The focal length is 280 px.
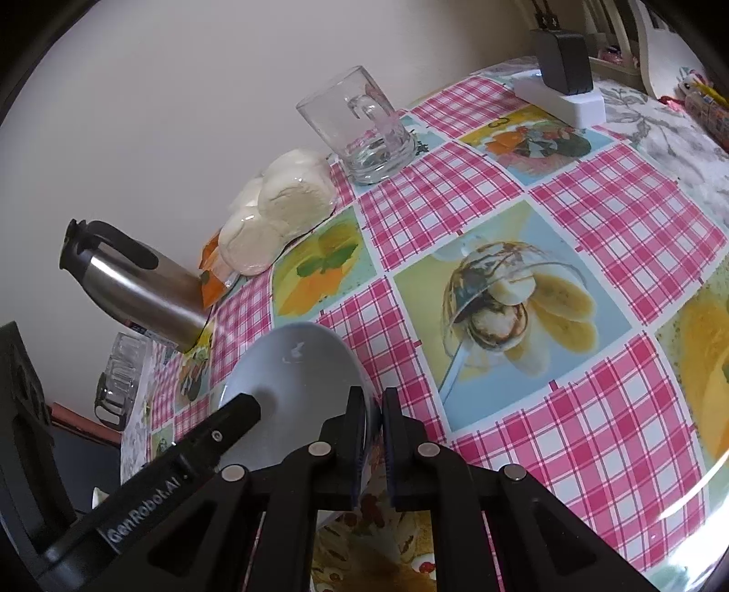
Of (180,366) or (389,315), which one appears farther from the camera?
(180,366)

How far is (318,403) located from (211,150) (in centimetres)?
44.0

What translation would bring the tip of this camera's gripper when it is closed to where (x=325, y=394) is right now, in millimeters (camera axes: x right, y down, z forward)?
(-24, 2, 16)

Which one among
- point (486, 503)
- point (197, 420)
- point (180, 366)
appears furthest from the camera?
point (180, 366)

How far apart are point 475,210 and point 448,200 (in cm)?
2.7

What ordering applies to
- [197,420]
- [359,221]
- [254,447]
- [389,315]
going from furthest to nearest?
[197,420] → [359,221] → [389,315] → [254,447]

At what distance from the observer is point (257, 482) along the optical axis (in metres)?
0.064

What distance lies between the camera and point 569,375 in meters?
0.111

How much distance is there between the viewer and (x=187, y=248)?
458 millimetres

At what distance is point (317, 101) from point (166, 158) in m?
0.330

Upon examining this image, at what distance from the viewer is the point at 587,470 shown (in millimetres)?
86

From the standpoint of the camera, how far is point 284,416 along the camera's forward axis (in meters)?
0.155

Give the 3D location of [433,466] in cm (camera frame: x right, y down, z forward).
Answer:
(1.8, 4.0, 6.9)

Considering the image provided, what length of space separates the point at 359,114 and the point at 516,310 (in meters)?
0.208

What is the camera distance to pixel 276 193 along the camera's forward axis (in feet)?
0.812

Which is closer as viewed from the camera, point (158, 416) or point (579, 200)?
point (579, 200)

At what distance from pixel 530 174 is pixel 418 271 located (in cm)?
12.1

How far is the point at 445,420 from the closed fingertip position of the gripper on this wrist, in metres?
0.044

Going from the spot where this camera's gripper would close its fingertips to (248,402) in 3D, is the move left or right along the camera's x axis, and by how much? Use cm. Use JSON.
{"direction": "left", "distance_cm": 6.7}

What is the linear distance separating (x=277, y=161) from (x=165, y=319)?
26.6cm

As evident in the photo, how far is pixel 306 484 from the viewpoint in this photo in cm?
6.1

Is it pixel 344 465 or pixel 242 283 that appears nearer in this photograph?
pixel 344 465

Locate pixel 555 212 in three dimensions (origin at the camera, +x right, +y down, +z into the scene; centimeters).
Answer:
(12.4, -7.2, 14.7)

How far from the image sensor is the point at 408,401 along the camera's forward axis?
0.156m

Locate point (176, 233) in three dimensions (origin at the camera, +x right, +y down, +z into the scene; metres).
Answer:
(-0.370, -0.169, 0.427)

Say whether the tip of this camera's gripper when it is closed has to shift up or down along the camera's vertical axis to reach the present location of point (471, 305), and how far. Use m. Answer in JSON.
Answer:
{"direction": "up", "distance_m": 0.046}

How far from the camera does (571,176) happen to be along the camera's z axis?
0.147m
